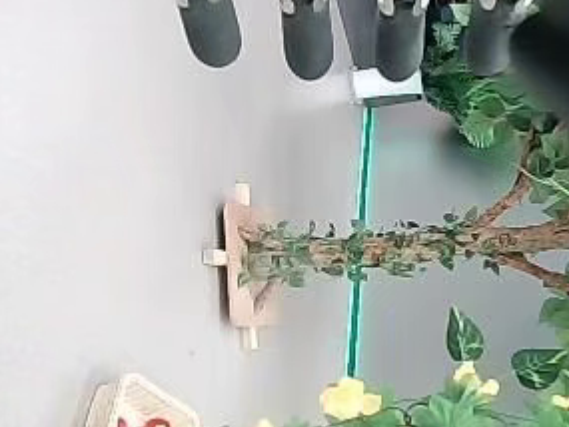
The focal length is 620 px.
| sensor-to-point at (62, 332) distance | 881 millimetres |
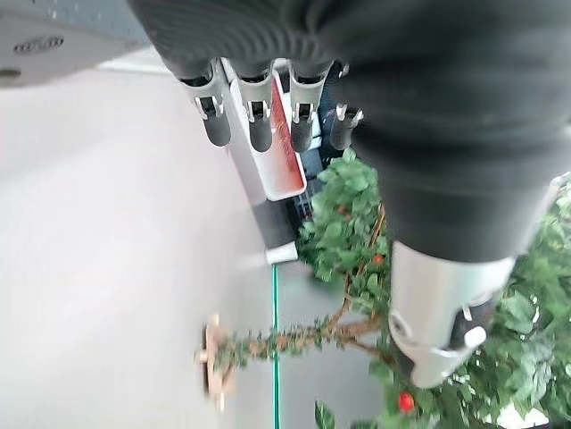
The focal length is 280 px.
| sensor-to-point at (186, 32) distance | 118 millimetres |
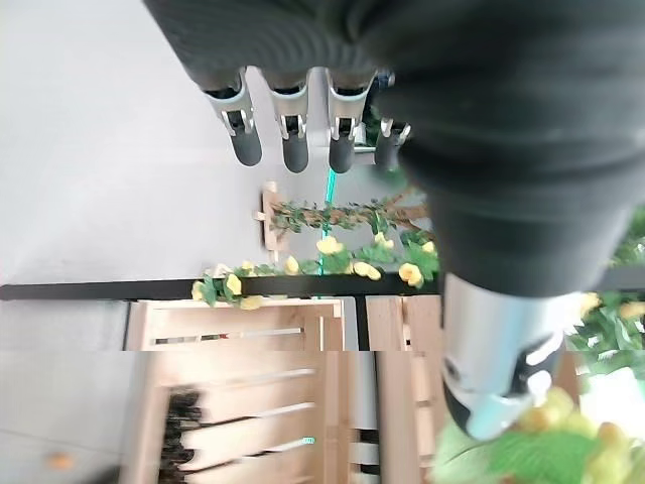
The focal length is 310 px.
| sensor-to-point at (240, 119) distance | 149 millimetres |
